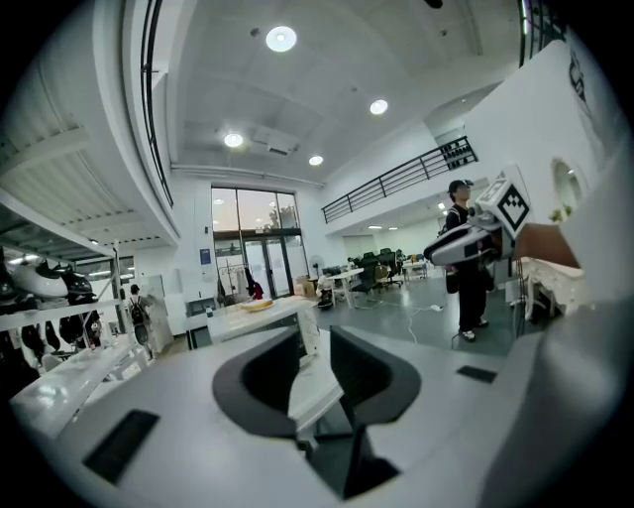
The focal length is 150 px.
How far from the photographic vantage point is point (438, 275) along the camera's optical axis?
388.9 centimetres

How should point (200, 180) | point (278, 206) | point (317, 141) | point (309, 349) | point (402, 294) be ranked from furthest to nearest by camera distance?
point (278, 206)
point (317, 141)
point (200, 180)
point (402, 294)
point (309, 349)

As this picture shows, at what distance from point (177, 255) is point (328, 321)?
13.820ft

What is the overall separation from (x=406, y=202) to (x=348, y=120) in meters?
3.341

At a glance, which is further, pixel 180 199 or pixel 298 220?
pixel 298 220

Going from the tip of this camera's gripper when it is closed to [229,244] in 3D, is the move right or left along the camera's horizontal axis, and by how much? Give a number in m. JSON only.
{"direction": "left", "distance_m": 2.783}

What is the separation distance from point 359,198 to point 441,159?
3.079 m

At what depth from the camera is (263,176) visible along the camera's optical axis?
4946 mm

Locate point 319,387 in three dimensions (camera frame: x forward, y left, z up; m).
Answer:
(0.406, -0.015, -0.452)

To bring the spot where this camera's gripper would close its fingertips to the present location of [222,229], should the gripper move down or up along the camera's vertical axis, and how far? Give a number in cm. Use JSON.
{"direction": "up", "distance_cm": 84.3}

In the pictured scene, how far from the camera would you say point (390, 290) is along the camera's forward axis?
3752 mm

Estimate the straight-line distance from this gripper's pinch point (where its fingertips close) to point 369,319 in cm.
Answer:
260.4

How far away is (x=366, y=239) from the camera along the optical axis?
802.3 centimetres

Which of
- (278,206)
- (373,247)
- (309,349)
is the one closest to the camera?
(309,349)

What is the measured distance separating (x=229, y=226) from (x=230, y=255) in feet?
3.191

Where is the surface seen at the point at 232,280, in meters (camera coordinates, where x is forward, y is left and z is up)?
(4.142, 2.500, -0.796)

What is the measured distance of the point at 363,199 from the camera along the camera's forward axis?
17.263ft

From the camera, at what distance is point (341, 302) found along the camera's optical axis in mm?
3696

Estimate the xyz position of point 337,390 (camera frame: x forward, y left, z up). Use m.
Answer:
(0.388, -0.073, -0.451)

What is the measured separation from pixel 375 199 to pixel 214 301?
6024mm

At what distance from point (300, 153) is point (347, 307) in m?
5.634

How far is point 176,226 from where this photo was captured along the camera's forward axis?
9.249ft

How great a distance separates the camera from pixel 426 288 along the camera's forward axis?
3.076m

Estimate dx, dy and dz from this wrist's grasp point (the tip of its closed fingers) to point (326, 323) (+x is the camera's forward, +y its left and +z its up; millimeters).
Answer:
(2456, -199, -1223)

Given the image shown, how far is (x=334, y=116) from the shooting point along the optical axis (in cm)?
375.3

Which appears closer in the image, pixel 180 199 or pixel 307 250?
pixel 180 199

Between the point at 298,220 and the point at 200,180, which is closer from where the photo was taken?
the point at 200,180
